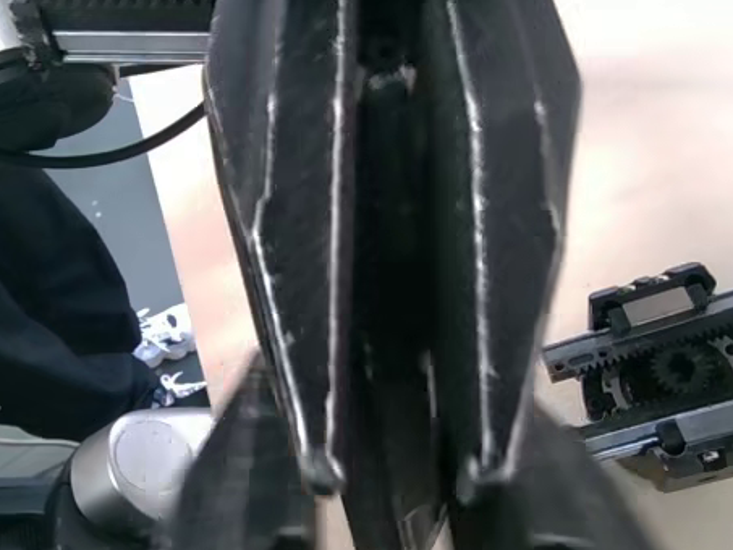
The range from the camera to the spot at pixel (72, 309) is 79.0cm.
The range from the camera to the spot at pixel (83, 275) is 80.5cm.
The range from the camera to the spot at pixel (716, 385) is 19.4cm.
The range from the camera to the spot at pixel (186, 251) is 35.0cm.
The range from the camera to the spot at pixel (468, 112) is 6.1cm.
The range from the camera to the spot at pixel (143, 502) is 37.4cm.
